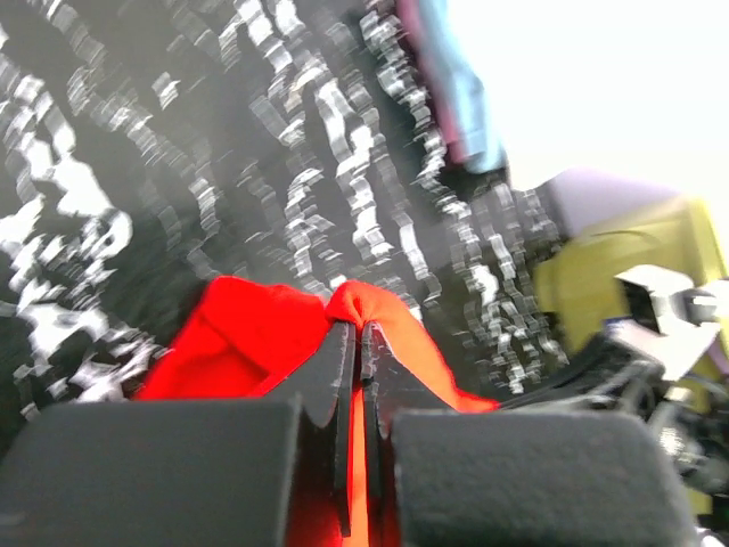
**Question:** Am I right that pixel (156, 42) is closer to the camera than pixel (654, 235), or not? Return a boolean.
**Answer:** True

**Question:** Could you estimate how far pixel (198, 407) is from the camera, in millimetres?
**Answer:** 33 mm, roughly.

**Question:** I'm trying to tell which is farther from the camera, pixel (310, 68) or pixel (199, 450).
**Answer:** Pixel (310, 68), it's more distant.

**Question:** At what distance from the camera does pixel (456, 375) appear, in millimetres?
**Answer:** Close to 391 mm.

